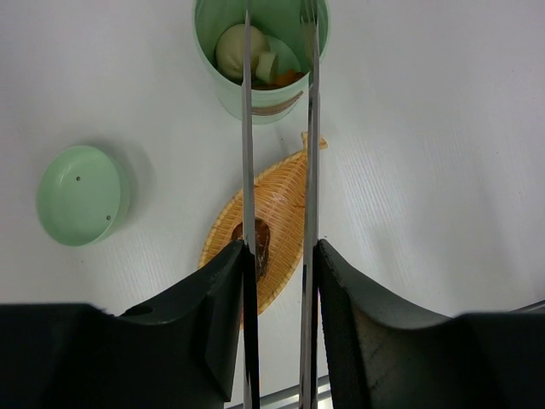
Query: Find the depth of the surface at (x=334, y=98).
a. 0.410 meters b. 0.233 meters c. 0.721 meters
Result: a
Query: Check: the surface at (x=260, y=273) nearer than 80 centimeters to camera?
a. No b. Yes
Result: b
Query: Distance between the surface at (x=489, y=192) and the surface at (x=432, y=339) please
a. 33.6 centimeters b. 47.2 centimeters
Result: b
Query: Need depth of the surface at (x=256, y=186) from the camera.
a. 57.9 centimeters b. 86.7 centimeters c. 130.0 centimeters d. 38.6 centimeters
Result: d
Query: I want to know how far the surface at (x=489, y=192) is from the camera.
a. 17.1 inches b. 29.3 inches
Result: a
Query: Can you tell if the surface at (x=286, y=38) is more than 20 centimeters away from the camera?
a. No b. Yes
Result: b
